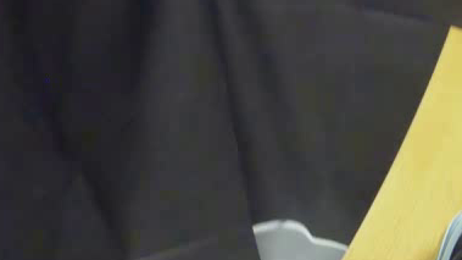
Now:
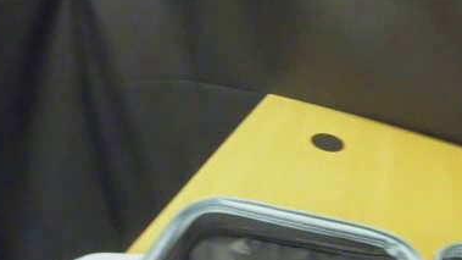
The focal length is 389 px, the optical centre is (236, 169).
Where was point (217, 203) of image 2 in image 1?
out of view
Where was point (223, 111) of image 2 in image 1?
[393, 47]
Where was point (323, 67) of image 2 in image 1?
out of view
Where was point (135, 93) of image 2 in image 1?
[280, 21]
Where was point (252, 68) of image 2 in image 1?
out of view
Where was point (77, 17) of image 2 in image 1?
out of view
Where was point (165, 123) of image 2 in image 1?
[317, 60]
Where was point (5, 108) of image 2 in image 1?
[112, 44]
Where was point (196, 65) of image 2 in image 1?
out of view
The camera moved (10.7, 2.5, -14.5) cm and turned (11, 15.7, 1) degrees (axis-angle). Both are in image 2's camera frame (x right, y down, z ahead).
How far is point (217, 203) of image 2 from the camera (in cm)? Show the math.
Same point in image 1: out of view, so can't triangulate
Depth by eye ≈ 34.0 cm
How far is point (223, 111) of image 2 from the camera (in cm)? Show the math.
Same point in image 1: (393, 47)
Lens distortion: too large to triangulate
Depth by eye ≈ 77.3 cm
